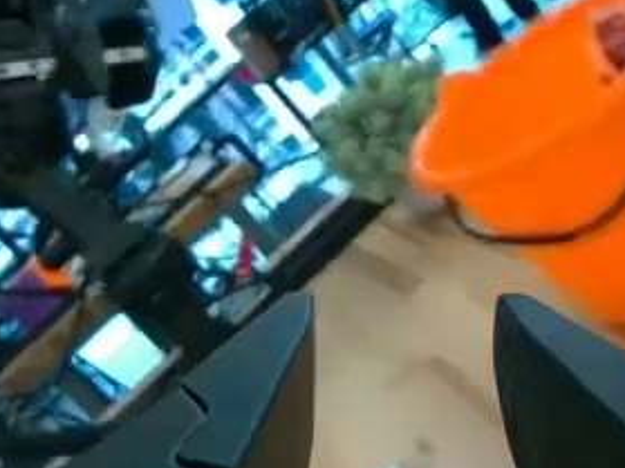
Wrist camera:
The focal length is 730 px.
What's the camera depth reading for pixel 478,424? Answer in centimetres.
about 38.9 cm
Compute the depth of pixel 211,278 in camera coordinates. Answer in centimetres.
about 85.4 cm
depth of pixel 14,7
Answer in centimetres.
about 52.0 cm
